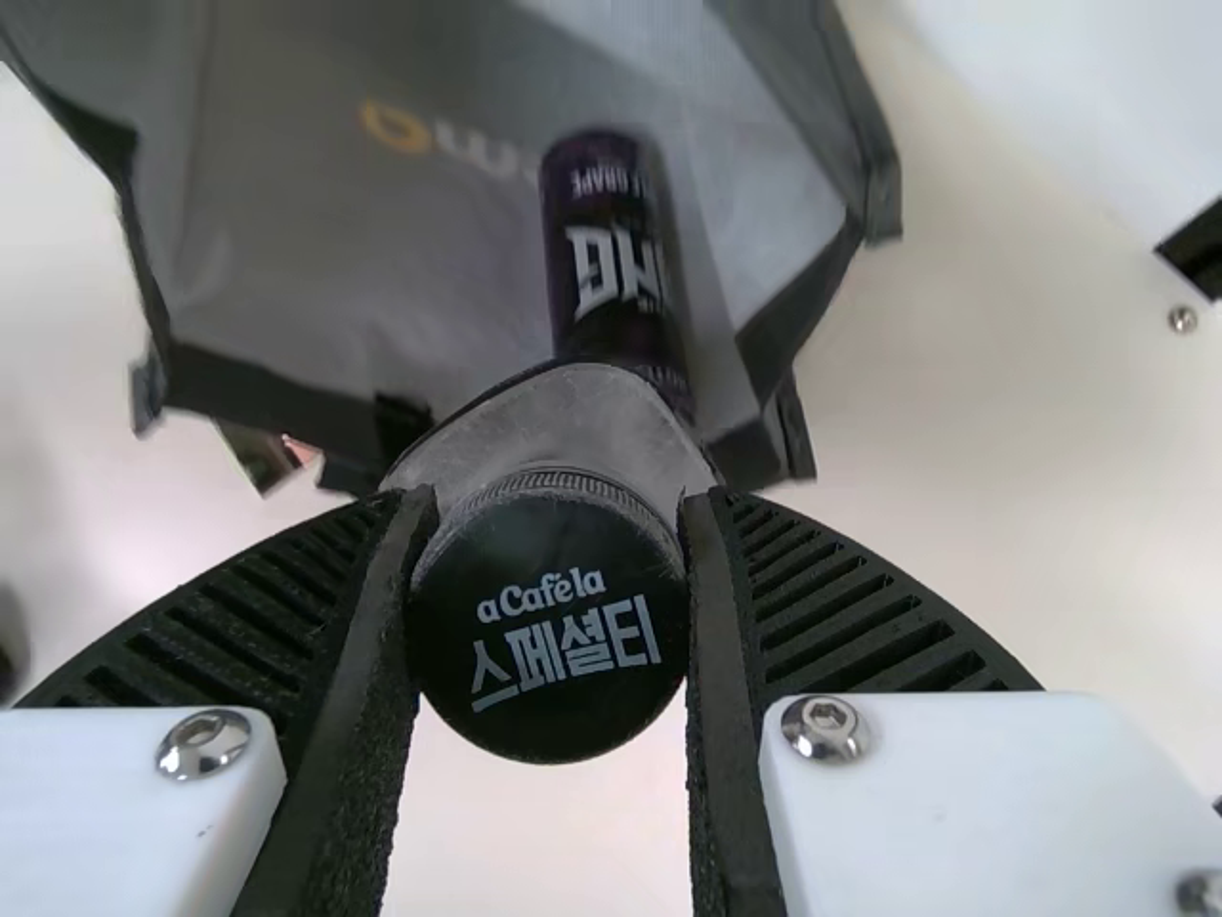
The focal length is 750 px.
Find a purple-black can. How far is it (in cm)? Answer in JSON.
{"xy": [608, 281], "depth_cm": 31.6}
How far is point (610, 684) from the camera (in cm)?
10.1
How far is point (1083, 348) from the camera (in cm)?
37.9
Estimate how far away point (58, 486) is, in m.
0.375
